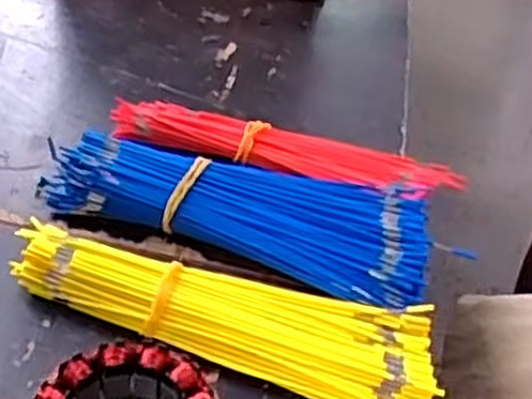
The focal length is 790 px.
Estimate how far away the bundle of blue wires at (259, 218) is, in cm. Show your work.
Endpoints: (39, 183), (429, 254)
Real size ≈ 25.7 cm
Size in pixels = √((429 − 39)² + (254 − 183)²) = 396 px
Distance from the camera = focal length × real size ÷ size in pixels = 790 × 25.7 ÷ 396 = 51.3 cm
